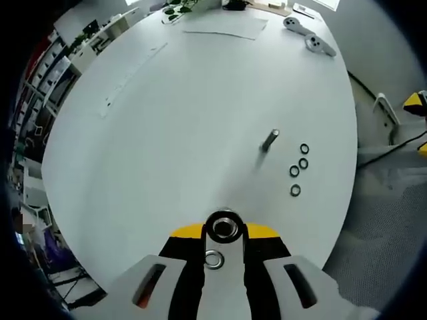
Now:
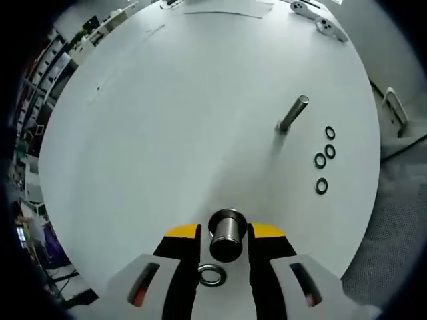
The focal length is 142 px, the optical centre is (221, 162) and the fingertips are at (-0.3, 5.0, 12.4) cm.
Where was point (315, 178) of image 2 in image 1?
[289, 184]
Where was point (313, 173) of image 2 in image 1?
[288, 181]
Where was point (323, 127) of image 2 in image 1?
[298, 144]
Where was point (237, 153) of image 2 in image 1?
[231, 167]
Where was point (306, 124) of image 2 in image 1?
[284, 141]
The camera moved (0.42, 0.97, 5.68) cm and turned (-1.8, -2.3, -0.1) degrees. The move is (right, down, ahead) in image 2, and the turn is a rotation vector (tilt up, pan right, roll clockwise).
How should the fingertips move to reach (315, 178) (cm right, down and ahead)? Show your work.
Same point in image 1: (289, 184)
Lens distortion: too large to triangulate
Estimated depth ≈ 13.6 cm
Right of the camera ≈ 10.8 cm
Down from the camera ≈ 1.8 cm
Offset = (right, down, depth) - fingertips = (10.8, 1.8, 13.6) - (-0.3, 5.0, 12.4) = (11.1, -3.2, 1.2) cm
Would the fingertips close on that exact spot? no
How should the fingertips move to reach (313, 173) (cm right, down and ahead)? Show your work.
Same point in image 1: (288, 181)
Lens distortion: too large to triangulate
Estimated depth ≈ 13.7 cm
Right of the camera ≈ 10.5 cm
Down from the camera ≈ 1.2 cm
Offset = (right, down, depth) - fingertips = (10.5, 1.2, 13.7) - (-0.3, 5.0, 12.4) = (10.8, -3.8, 1.3) cm
Would the fingertips close on that exact spot? no
